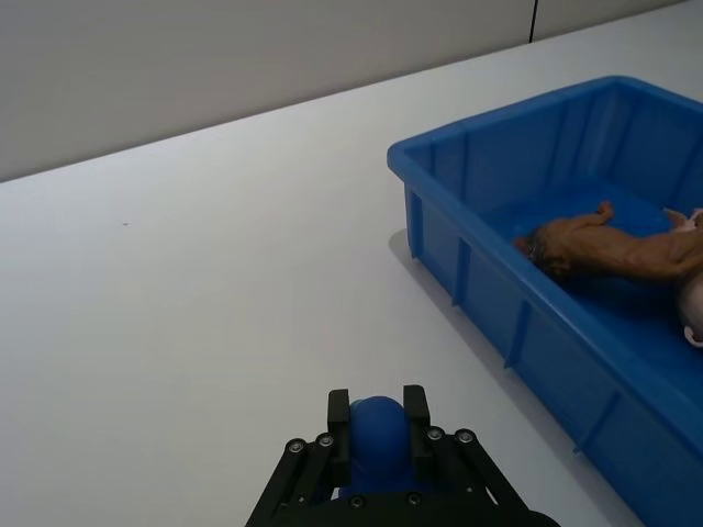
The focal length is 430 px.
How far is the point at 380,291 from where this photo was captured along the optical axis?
0.848 feet

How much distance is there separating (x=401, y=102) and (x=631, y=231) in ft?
0.833

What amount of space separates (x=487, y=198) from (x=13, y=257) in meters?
0.322

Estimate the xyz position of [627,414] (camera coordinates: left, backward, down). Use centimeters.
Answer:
(-9.1, -14.2, 5.2)

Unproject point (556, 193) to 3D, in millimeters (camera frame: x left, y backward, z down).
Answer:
(-141, -298, -44)

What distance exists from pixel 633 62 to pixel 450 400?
466 mm

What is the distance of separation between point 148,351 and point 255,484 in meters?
0.098

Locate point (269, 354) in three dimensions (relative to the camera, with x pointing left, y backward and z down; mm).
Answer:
(45, -230, 52)

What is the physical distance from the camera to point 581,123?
0.276m

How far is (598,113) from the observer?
0.277m

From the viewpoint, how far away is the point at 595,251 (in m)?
0.209

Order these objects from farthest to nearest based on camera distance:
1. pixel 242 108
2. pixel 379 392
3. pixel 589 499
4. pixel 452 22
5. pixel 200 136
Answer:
pixel 452 22
pixel 242 108
pixel 200 136
pixel 379 392
pixel 589 499

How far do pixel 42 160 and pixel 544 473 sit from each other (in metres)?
0.462

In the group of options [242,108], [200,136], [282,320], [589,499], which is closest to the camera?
[589,499]

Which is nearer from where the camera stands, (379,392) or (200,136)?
(379,392)

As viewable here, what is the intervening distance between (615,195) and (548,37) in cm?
36.0

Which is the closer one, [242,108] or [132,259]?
[132,259]

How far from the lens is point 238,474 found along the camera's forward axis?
185 millimetres

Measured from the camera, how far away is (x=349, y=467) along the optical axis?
14.3 centimetres

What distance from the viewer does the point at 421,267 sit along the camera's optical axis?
26.9cm

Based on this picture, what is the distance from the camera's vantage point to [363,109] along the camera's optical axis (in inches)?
17.17

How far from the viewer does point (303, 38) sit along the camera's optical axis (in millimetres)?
429

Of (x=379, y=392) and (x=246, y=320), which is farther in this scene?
(x=246, y=320)
